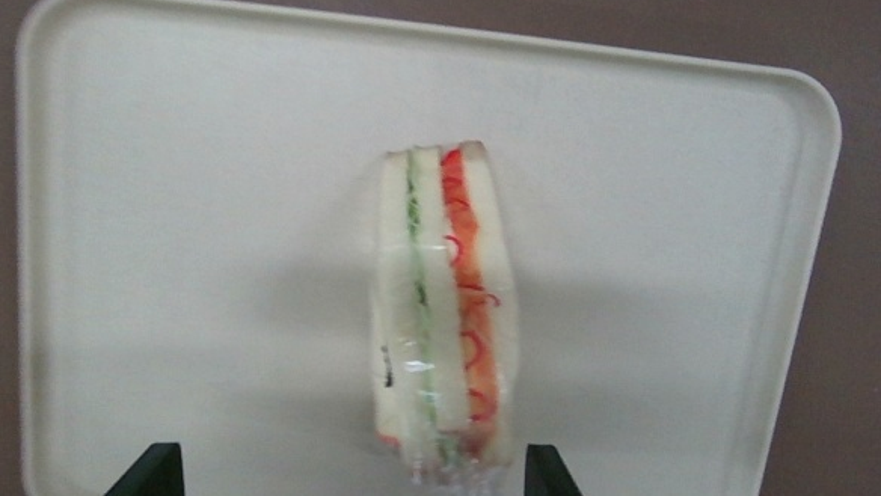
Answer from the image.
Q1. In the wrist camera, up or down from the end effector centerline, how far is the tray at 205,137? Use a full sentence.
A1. Looking through the wrist camera, the vertical separation between the gripper's forward line and the tray at 205,137 is 92 mm up.

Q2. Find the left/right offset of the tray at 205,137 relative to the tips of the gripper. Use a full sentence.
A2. The lateral offset of the tray at 205,137 from the gripper fingertips is 79 mm left.

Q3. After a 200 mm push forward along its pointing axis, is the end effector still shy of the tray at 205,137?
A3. no

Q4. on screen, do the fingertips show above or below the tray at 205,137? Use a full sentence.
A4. The fingertips appear below the tray at 205,137 in the frame.

